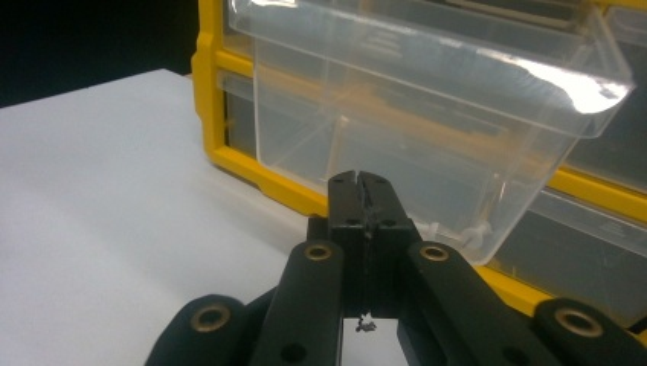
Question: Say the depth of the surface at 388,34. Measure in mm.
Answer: 93 mm

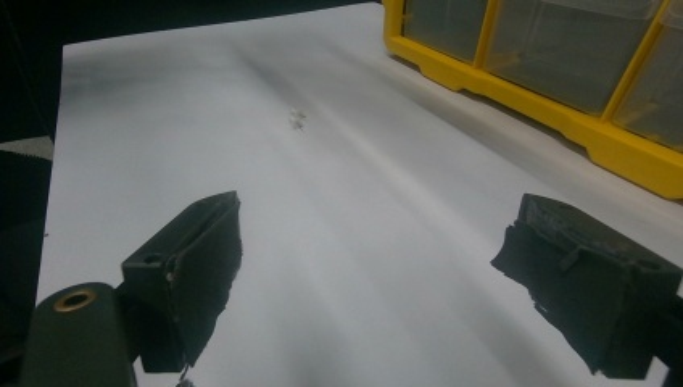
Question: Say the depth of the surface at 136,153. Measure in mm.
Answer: 273 mm

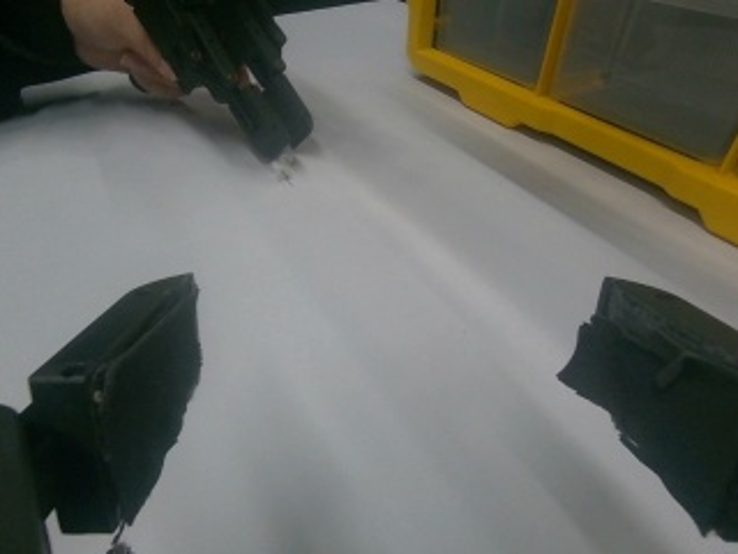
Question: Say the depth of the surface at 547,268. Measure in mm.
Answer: 236 mm

